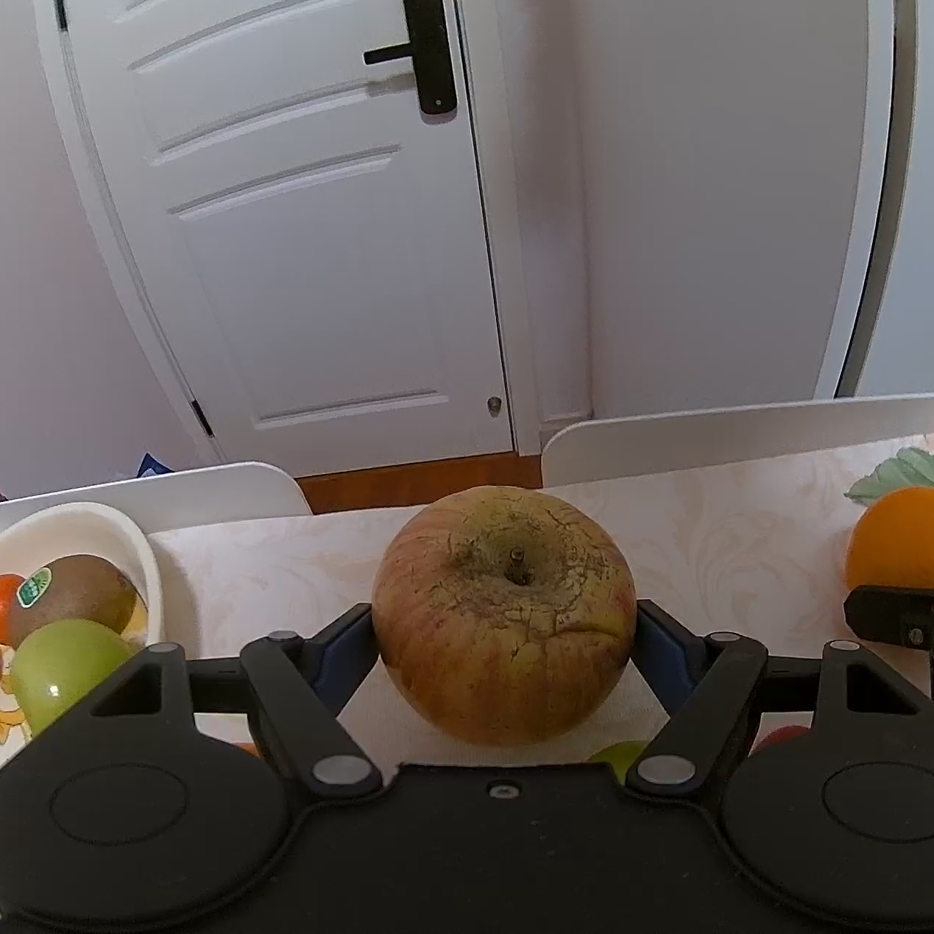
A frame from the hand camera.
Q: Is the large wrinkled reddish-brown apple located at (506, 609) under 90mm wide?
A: Yep
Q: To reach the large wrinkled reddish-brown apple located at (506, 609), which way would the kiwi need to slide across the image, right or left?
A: Right
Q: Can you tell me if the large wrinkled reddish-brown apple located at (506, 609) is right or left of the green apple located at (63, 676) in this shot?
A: Right
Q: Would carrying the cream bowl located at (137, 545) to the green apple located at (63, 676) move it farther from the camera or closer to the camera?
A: Closer
